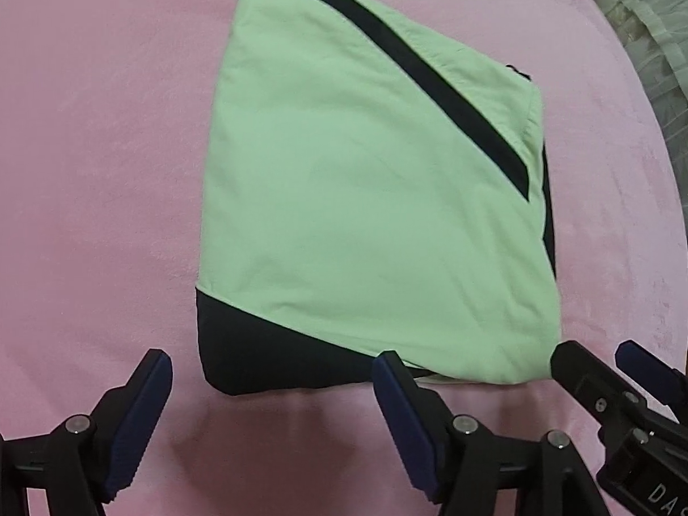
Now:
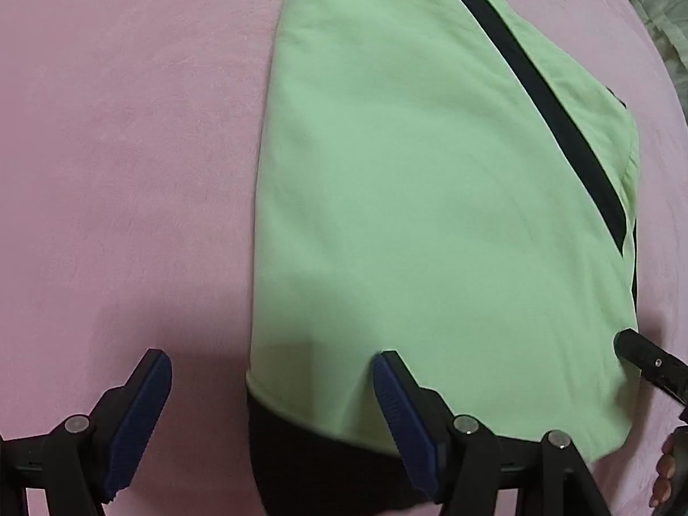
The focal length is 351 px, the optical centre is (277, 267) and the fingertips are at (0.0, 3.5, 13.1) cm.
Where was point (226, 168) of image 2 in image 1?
[189, 166]
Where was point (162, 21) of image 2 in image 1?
[149, 67]
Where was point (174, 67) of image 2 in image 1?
[158, 100]
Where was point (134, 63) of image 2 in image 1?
[132, 98]
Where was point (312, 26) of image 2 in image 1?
[236, 66]
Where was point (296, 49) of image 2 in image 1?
[226, 82]
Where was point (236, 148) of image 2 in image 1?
[196, 151]
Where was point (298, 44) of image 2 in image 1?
[227, 79]
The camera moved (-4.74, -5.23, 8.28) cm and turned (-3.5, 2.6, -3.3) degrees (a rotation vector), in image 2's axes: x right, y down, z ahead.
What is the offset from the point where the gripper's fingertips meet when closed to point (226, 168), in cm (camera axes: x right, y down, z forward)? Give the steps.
Match in image 1: (189, 166)
Lens distortion: too large to triangulate
Depth ≈ 15.6 cm
Right of the camera ≈ -2.4 cm
Down from the camera ≈ -4.6 cm
From the fingertips = (right, down, depth) - fingertips = (-2.4, -4.6, 15.6) - (0.0, 3.5, 13.1) = (-2.4, -8.1, 2.5) cm
Between the fingers? no
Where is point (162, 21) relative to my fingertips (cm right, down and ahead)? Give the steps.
Match in image 1: (149, 67)
Lens distortion: too large to triangulate
Depth ≈ 16.2 cm
Right of the camera ≈ -6.8 cm
Down from the camera ≈ -14.6 cm
From the fingertips = (right, down, depth) - fingertips = (-6.8, -14.6, 16.2) - (0.0, 3.5, 13.1) = (-6.8, -18.1, 3.1) cm
Between the fingers? no
